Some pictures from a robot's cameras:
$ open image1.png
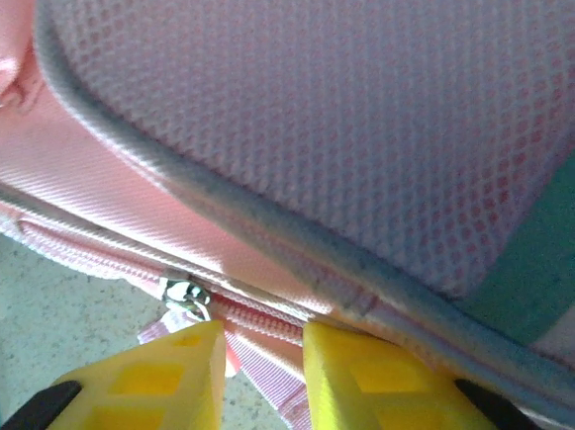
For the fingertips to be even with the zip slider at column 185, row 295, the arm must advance one centimetre.
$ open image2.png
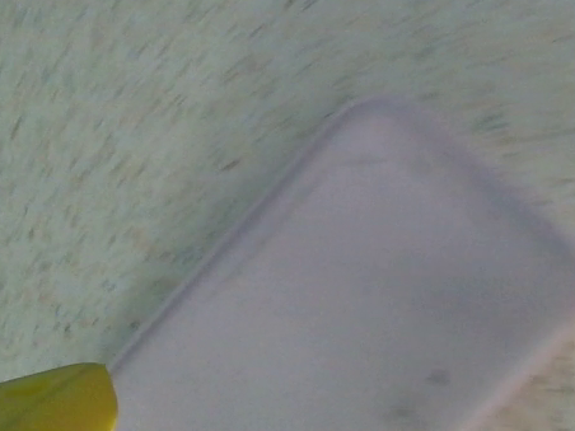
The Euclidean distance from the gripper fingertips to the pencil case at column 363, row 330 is seven centimetres.
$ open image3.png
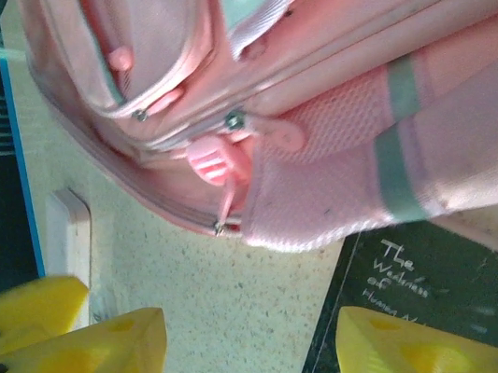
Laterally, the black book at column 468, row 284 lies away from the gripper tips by nine centimetres to the right.
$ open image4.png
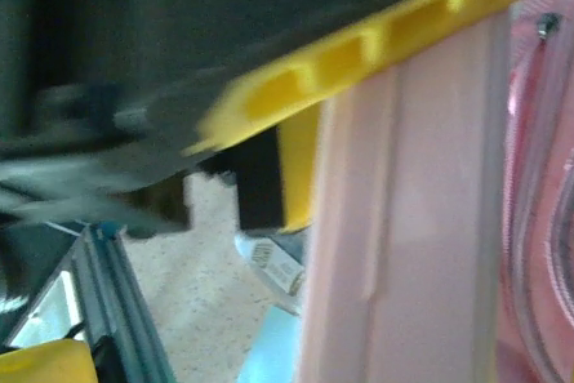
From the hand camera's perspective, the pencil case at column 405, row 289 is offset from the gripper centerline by two centimetres up.
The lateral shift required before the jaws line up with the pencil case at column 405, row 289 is one centimetre to the right.
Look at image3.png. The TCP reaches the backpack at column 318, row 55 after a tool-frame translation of three centimetres to the right, six centimetres up and eight centimetres forward.
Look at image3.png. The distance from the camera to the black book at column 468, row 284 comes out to fifteen centimetres.
